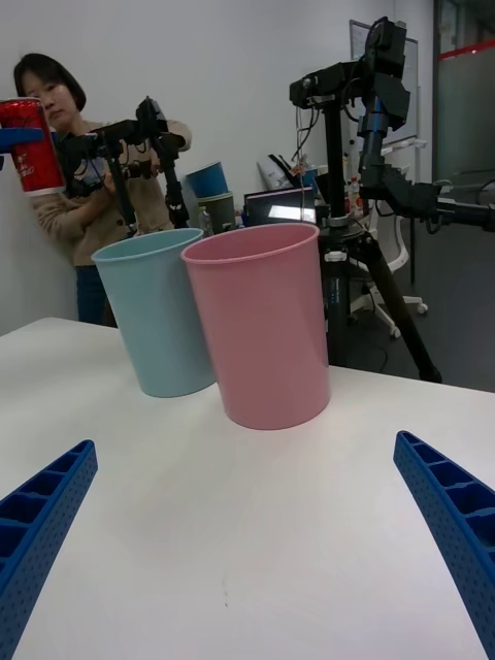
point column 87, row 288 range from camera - 161 centimeters
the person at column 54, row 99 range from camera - 131 centimeters
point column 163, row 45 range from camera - 196 centimeters
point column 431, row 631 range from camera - 27 centimeters
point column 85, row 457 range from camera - 14 centimeters
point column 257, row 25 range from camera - 246 centimeters
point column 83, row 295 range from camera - 164 centimeters
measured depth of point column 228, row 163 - 240 centimeters
